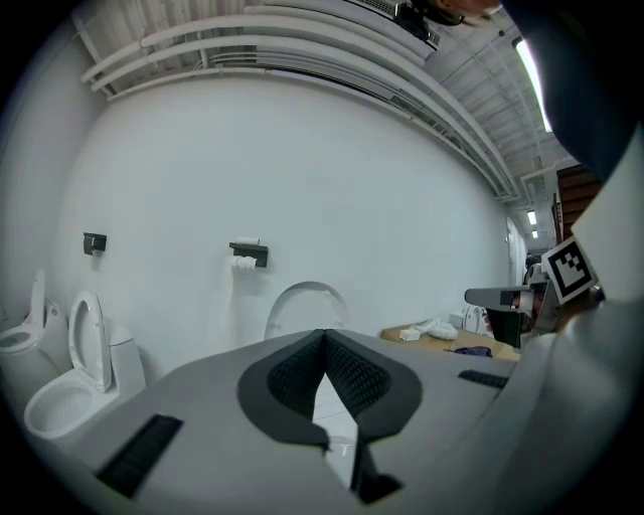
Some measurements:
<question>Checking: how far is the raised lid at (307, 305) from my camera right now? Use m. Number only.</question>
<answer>0.577</answer>
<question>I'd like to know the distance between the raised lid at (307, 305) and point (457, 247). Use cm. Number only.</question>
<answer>152.1</answer>
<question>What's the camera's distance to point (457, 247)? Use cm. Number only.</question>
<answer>119.1</answer>
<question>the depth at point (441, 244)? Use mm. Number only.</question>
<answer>1107</answer>
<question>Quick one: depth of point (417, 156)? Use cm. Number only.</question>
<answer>110.2</answer>
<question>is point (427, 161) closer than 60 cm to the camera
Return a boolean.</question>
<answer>false</answer>
